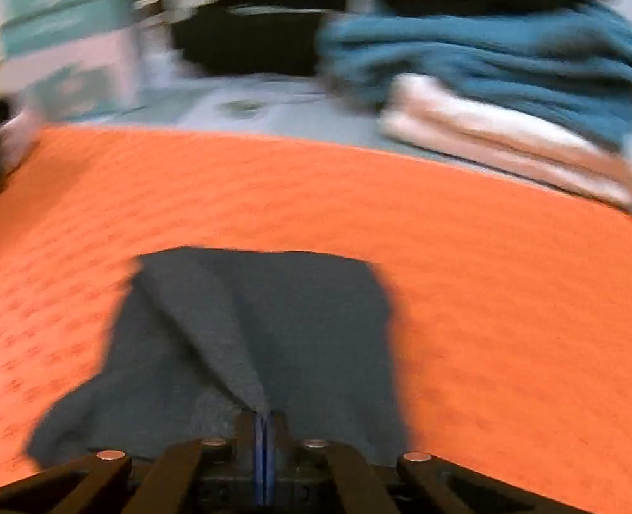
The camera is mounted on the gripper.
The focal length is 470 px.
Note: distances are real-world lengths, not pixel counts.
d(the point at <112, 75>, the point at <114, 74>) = 0.3 cm
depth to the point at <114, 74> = 48.8 cm
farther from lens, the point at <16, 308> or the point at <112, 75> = the point at <112, 75>
